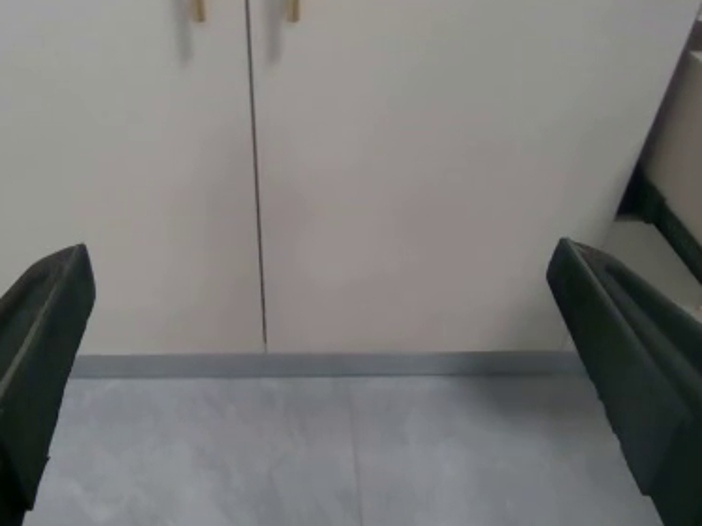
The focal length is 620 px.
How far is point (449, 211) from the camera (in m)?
0.72
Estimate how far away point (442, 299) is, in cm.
82.2
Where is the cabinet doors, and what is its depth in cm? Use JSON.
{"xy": [395, 134], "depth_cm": 64.6}
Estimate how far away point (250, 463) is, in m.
0.89
